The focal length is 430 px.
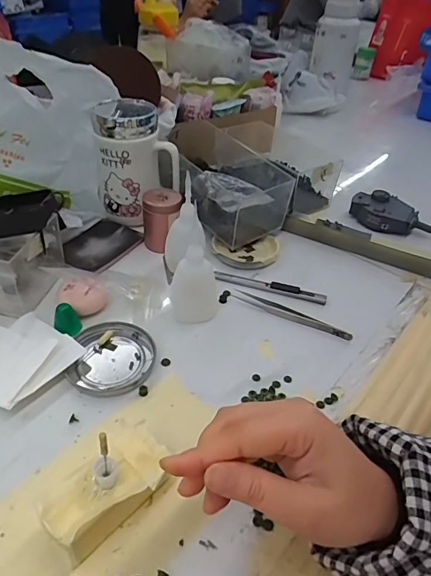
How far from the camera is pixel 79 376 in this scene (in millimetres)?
368

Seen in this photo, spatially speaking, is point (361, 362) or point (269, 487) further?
point (361, 362)

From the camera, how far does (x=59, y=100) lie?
1.622 ft

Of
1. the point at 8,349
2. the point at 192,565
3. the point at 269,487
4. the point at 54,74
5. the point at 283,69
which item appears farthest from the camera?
the point at 283,69

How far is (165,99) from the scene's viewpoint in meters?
0.64

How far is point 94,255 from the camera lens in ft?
1.62

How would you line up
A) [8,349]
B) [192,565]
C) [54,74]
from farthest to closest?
[54,74]
[8,349]
[192,565]

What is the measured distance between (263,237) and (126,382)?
26.4 centimetres

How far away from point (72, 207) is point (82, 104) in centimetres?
12.6

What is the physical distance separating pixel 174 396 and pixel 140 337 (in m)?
0.07

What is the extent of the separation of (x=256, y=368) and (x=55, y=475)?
182 millimetres

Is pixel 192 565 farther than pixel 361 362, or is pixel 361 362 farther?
pixel 361 362

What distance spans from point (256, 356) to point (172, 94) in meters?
0.44

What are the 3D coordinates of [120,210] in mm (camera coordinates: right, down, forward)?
(-118, -97, 531)

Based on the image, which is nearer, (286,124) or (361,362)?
(361,362)

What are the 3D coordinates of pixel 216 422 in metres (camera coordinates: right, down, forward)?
(0.001, 0.079, 0.248)

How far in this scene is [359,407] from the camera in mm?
356

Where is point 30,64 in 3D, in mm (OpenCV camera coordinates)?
(-211, -254, 484)

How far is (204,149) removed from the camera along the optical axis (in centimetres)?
63.2

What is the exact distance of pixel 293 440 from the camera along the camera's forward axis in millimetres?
231

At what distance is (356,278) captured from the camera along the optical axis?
499mm

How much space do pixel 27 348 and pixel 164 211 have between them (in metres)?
0.20

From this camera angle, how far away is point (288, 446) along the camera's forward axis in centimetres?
23.2
